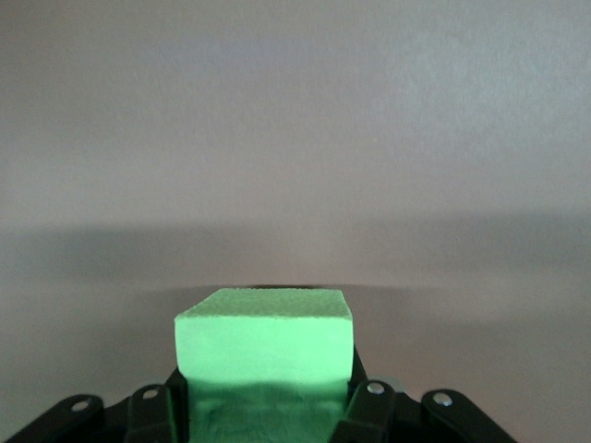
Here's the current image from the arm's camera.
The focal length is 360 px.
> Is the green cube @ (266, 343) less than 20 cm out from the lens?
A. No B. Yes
B. Yes
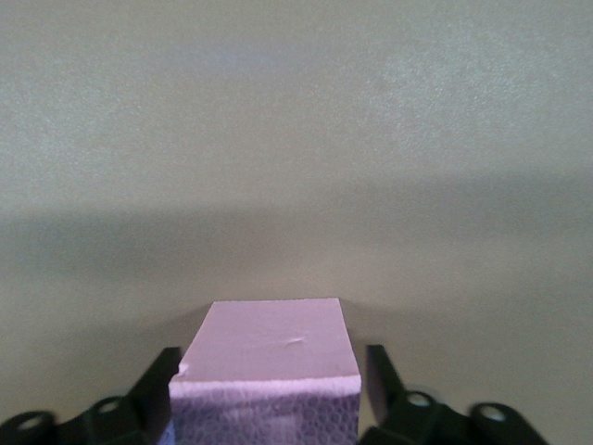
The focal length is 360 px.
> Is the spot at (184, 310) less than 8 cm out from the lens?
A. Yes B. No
B. No
